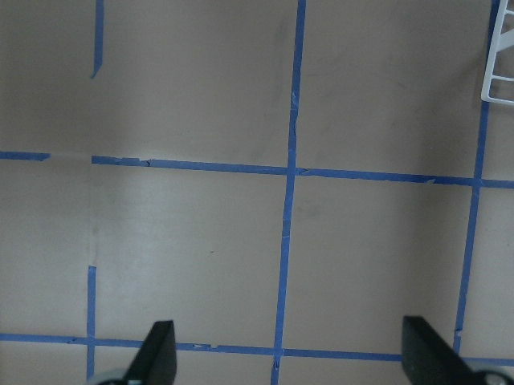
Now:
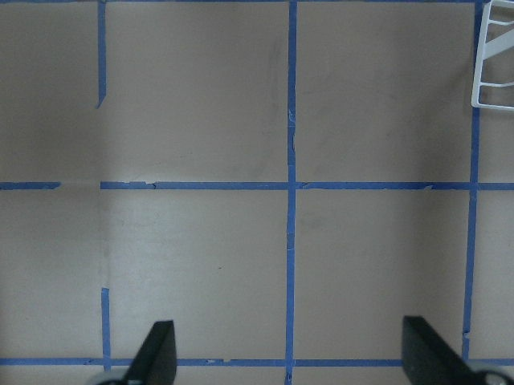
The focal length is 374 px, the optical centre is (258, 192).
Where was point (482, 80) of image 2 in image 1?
[494, 73]
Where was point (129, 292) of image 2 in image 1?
[117, 272]
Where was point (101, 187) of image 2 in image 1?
[93, 161]
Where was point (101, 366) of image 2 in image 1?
[84, 346]
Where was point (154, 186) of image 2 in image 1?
[148, 163]
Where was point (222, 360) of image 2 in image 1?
[209, 346]
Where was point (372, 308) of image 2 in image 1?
[365, 301]
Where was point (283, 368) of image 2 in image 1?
[271, 357]
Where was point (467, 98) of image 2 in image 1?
[476, 91]
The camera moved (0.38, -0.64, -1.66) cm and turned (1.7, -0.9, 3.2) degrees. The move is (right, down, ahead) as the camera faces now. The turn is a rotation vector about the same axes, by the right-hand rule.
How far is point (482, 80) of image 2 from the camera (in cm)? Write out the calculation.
Same point in image 1: (494, 73)
Lens distortion: small
Without the rotation = (494, 73) rotated by (-1.7, 0.9, -3.2) degrees = (493, 71)
Shift in x = 493 - 482 = 11 px
Pixels from centre = 493 - 258 = 235 px
Depth = (focal length × move right - pixels from centre × move ahead) / shift = (374 × 0.38 - 235 × (-1.66)) / 11 = (142.12 - (-390.1)) / 11 = 532.22 / 11 = 48.4 cm
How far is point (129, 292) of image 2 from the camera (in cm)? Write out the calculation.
Same point in image 1: (117, 272)
Lens distortion: small
Without the rotation = (117, 272) rotated by (-1.7, 0.9, -3.2) degrees = (128, 291)
Shift in x = 128 - 129 = -1 px, too small to triangulate
Depth by eye ≈ 49.7 cm
